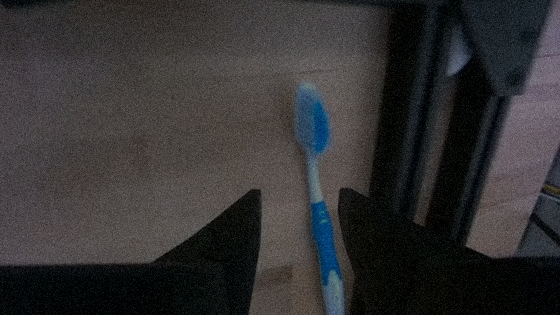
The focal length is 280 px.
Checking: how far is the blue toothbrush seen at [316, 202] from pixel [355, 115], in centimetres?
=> 5.1 cm
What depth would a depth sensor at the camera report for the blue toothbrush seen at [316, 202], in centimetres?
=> 15.5 cm
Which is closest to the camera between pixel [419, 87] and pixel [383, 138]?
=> pixel [419, 87]
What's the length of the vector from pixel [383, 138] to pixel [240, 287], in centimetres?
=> 11.5 cm
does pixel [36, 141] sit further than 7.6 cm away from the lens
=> yes
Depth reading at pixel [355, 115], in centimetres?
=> 14.9 cm
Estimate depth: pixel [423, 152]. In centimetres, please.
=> 15.0 cm
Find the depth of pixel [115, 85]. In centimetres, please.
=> 10.6 cm
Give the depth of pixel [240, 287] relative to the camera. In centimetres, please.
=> 7.3 cm
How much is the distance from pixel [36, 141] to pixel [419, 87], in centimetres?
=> 16.0 cm
